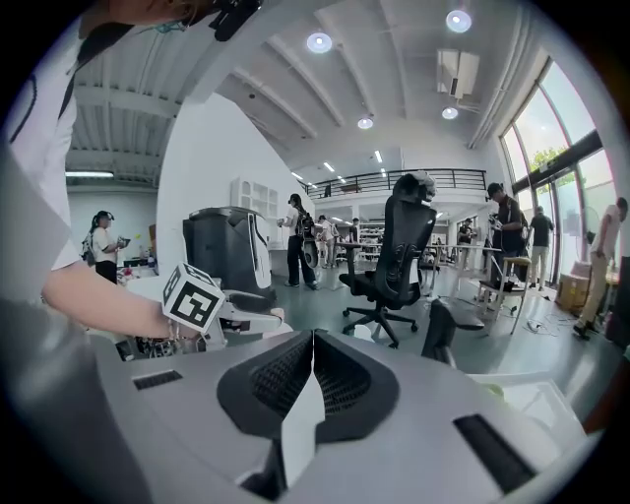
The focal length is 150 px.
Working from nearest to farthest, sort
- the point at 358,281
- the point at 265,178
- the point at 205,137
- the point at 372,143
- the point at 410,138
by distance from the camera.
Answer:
the point at 358,281
the point at 205,137
the point at 265,178
the point at 410,138
the point at 372,143

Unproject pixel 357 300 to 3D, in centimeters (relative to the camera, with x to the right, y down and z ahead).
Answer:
(54.7, 60.7, 187.7)

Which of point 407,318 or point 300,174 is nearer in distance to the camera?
point 407,318

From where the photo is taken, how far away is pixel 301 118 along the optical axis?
4.71m

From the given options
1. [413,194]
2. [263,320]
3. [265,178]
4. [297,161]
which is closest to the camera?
[263,320]

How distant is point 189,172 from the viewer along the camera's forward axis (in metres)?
1.58

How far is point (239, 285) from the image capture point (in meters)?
1.27

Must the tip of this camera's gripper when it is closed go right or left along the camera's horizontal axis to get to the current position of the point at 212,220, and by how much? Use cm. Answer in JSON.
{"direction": "left", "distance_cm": 88.9}

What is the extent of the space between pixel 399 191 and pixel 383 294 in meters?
0.63

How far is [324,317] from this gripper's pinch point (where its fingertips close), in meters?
1.47

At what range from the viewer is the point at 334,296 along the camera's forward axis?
6.642 ft

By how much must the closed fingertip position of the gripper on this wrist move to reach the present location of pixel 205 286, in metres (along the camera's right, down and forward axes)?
(-0.134, -0.012, 0.054)

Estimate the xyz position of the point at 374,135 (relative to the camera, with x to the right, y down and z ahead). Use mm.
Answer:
(2444, -5018, 5022)

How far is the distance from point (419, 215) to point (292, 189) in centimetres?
345.3

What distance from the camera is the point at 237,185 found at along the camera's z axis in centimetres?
227.3

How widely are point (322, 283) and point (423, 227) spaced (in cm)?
205.8

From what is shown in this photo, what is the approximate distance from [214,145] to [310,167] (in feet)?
20.43

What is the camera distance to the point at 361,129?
16.314 ft

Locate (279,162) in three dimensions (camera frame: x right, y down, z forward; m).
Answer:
(-0.894, -2.210, 3.191)

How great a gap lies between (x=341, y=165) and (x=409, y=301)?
7.78m

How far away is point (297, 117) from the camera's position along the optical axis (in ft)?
14.80

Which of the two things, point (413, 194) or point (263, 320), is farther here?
point (413, 194)

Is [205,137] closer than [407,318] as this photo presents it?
No

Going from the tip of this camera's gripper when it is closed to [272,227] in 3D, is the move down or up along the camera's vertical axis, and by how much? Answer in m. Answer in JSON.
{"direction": "up", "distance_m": 0.621}

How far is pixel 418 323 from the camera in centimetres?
119.1

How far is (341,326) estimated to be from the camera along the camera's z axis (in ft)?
4.20

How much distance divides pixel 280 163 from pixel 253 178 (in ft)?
3.15
